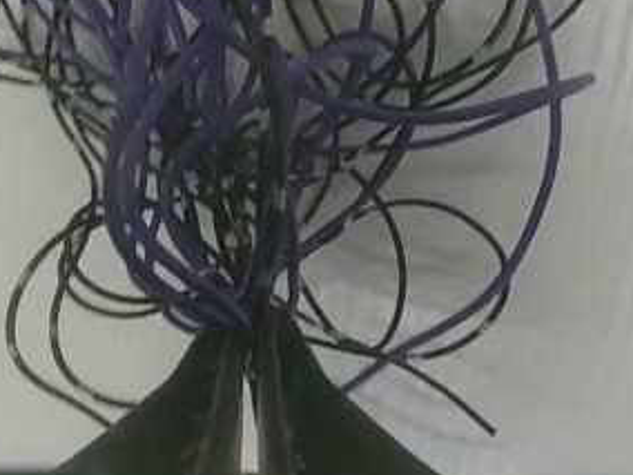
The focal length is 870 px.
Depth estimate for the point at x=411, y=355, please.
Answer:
It's 20.3 centimetres away.
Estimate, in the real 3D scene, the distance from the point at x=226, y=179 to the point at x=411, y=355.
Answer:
I'd say 6.7 centimetres.
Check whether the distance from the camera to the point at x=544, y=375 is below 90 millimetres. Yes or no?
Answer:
no
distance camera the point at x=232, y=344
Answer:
About 12.3 centimetres.
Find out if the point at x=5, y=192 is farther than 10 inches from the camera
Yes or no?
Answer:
no
